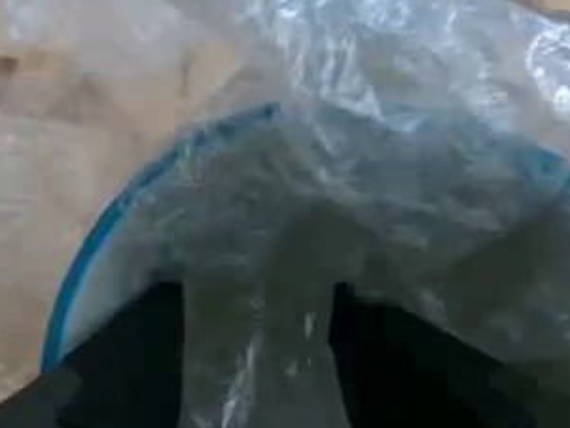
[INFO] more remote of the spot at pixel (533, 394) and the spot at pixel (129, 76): the spot at pixel (129, 76)
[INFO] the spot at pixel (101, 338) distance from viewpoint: 8 centimeters
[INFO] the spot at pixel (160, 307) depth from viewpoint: 9 centimeters
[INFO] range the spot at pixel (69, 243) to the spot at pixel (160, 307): 12 centimeters
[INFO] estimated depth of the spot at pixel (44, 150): 21 centimeters
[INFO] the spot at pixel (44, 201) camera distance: 20 centimeters
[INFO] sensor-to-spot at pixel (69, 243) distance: 19 centimeters
